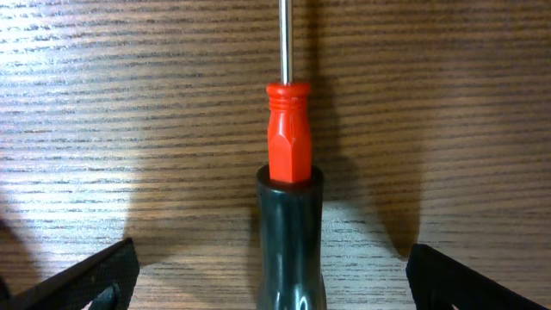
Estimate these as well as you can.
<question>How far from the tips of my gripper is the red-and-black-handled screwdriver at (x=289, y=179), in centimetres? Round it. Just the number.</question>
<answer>4</answer>
